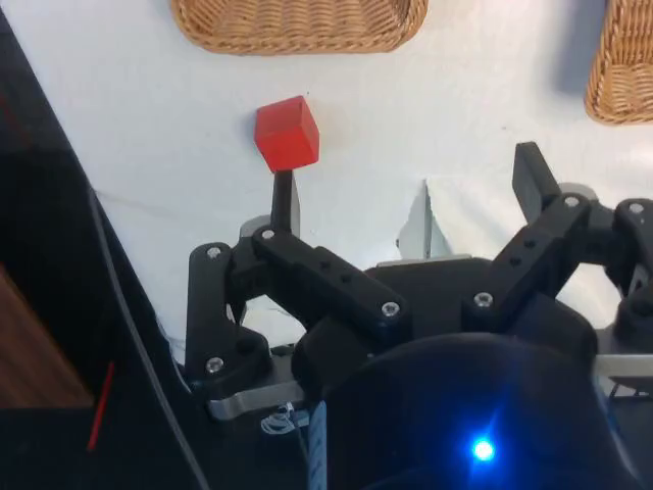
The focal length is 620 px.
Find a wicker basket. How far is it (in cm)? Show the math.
Pixel: (225, 26)
Edge pixels: (180, 27), (418, 27)
Span in the image = 418 - 180 = 238 px
Real span: about 18.7 cm
Distance = focal length * real span / span in the image = 620 * 18.7 / 238 = 48.7 cm
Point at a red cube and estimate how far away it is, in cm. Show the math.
Pixel: (287, 135)
Edge pixels: (276, 102), (296, 168)
Span in the image = sqrt((296 - 276)^2 + (168 - 102)^2) = 69 px
Real span: about 6.8 cm
Distance = focal length * real span / span in the image = 620 * 6.8 / 69 = 61.1 cm
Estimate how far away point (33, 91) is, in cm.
144.5
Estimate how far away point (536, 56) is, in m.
0.58
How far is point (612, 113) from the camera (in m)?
0.56
